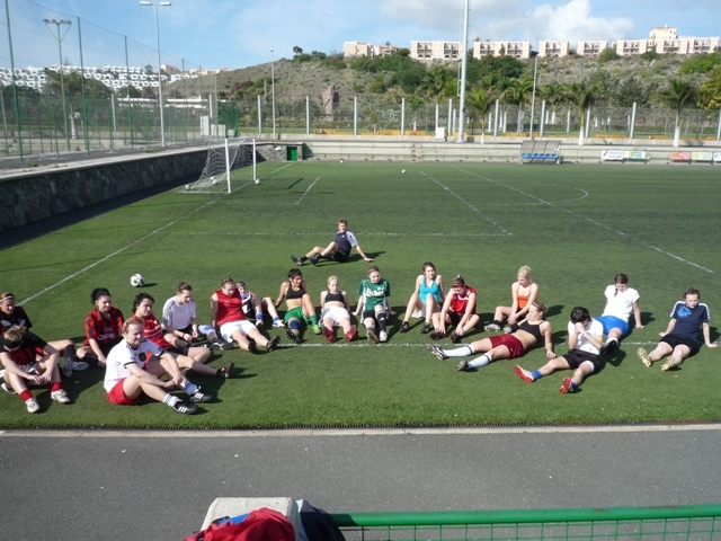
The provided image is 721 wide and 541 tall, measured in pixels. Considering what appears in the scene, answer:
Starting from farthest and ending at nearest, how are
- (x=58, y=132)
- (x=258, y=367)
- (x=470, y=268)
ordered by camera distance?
(x=58, y=132), (x=470, y=268), (x=258, y=367)

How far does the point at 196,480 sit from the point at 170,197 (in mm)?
20391

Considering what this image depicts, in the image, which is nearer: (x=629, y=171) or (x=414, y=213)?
(x=414, y=213)

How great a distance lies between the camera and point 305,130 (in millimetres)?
57031

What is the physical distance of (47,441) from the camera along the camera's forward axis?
6141 millimetres

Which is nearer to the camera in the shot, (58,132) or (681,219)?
(681,219)

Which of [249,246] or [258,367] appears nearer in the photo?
[258,367]

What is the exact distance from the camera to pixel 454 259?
14180mm

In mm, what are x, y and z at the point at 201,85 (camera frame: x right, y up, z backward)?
(-11919, 13856, -45312)

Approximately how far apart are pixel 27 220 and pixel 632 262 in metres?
16.5

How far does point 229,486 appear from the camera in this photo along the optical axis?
5.33 metres

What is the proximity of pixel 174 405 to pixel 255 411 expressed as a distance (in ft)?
2.92

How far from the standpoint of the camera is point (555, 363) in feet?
25.6

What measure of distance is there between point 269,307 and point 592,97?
51690 millimetres

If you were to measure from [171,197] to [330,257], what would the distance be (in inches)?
496

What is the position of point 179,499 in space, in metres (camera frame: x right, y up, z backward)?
(-1.53, -1.94, -5.12)

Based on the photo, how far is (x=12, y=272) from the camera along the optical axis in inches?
496

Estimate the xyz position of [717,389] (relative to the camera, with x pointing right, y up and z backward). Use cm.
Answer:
(432, -144, -734)

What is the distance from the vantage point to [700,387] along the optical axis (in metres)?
7.40

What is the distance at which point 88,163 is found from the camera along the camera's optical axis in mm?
22469

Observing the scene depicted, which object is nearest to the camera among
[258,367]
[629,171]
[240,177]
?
[258,367]

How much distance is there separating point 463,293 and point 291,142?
39.4 metres

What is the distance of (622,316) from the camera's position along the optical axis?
9.23 m
